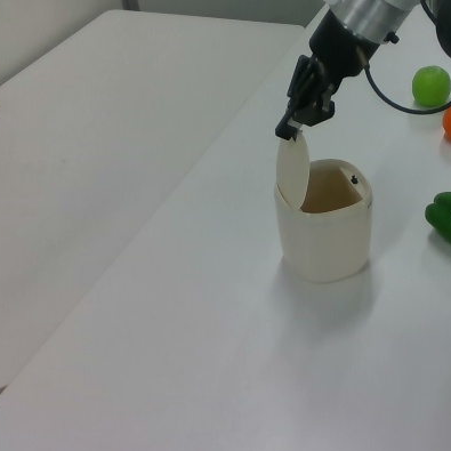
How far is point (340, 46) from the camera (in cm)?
80.2
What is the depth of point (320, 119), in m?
0.841
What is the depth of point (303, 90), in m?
0.855
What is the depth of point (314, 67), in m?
0.861
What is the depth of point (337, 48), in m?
0.803
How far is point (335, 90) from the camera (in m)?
0.830
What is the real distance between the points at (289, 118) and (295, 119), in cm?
2.9
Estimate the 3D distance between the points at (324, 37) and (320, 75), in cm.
5.1
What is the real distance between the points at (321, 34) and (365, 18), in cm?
6.2
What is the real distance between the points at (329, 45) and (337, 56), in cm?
1.6
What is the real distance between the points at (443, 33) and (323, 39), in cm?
15.2
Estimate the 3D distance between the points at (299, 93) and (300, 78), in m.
0.024
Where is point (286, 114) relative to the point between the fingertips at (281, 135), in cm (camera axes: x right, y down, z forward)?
0.6, -2.5, -1.9
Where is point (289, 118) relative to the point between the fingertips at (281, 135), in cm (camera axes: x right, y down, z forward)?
1.1, -2.0, -2.5
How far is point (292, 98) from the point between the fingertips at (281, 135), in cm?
5.4
